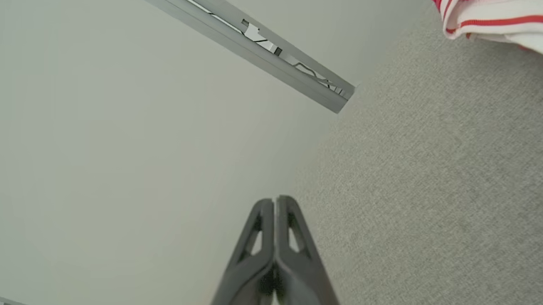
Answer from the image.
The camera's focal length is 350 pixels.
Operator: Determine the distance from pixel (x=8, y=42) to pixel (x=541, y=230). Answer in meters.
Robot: Measured in 3D, the distance from pixel (x=8, y=42) to pixel (x=541, y=230) is 0.841 m.
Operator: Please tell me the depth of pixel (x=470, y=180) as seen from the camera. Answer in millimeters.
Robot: Pixel (x=470, y=180) is at a depth of 204 mm.
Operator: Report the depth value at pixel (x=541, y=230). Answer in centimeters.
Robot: The range from the camera to pixel (x=541, y=230) is 15.8 cm.
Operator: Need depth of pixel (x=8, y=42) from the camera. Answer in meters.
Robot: Looking through the camera, pixel (x=8, y=42) is about 0.667 m away.
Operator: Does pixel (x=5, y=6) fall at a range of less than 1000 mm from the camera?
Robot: yep
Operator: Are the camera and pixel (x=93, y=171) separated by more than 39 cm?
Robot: yep
